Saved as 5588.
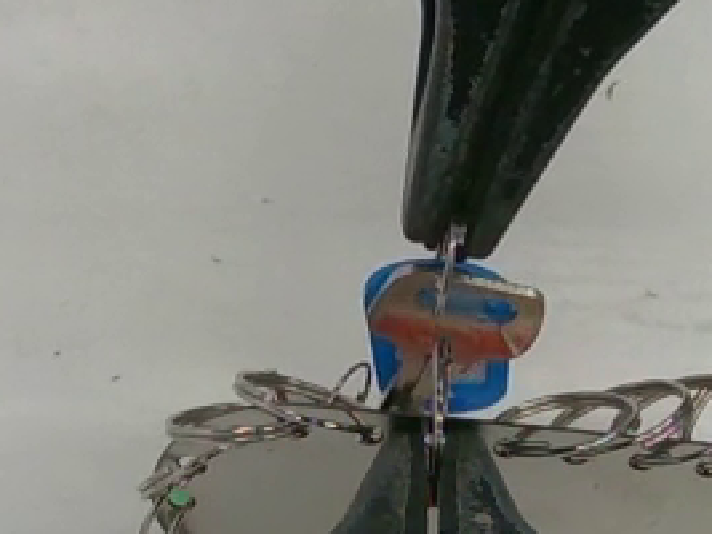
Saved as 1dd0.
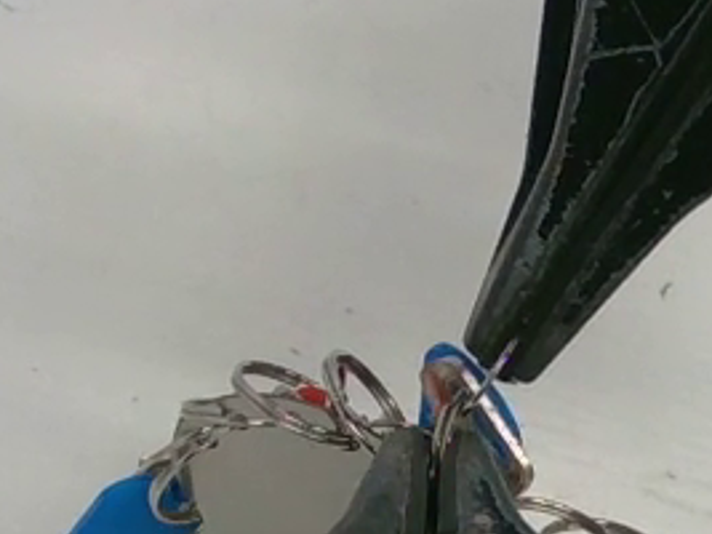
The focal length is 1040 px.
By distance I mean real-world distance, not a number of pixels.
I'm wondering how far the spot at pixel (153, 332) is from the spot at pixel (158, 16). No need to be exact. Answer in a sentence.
The real-world distance between the spot at pixel (158, 16) and the spot at pixel (153, 332) is approximately 128 millimetres.
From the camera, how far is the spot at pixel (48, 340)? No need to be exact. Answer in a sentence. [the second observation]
The distance from the camera to the spot at pixel (48, 340) is 283 millimetres.
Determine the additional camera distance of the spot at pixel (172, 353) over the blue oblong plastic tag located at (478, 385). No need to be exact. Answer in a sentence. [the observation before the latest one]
The extra depth of the spot at pixel (172, 353) over the blue oblong plastic tag located at (478, 385) is 99 millimetres.
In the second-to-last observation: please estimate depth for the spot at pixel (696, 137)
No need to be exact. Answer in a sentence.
The camera is separated from the spot at pixel (696, 137) by 267 millimetres.
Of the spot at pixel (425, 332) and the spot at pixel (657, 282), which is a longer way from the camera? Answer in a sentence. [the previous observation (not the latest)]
Between the spot at pixel (425, 332) and the spot at pixel (657, 282), the more distant from the lens is the spot at pixel (657, 282).
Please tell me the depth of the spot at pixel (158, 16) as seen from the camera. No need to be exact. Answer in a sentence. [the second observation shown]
Measured from the camera, the spot at pixel (158, 16) is 364 millimetres away.
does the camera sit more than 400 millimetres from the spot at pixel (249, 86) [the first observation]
Nope
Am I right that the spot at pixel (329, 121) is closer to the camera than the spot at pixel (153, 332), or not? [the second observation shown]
Nope
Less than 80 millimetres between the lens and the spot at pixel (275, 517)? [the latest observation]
Nope
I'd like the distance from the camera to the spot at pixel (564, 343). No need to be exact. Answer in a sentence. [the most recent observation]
The distance between the lens and the spot at pixel (564, 343) is 143 millimetres.
